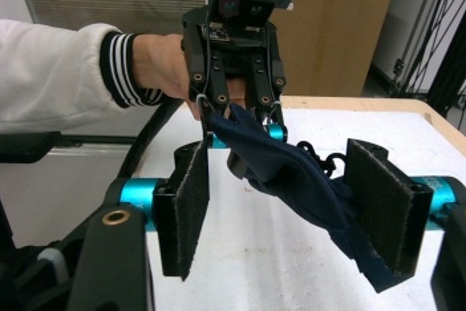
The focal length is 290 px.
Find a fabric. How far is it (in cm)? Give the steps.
Position in the image: (43, 79)
Opposite edges: (63, 29), (63, 128)
Size in pixels = 128 - 29 = 99 px
Physical size ≈ 10.8 cm
Depth = focal length × physical size / size in pixels = 290 × 10.8 / 99 = 31.6 cm
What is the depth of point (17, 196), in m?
1.282
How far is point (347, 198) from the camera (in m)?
0.095
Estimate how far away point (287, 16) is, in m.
1.731
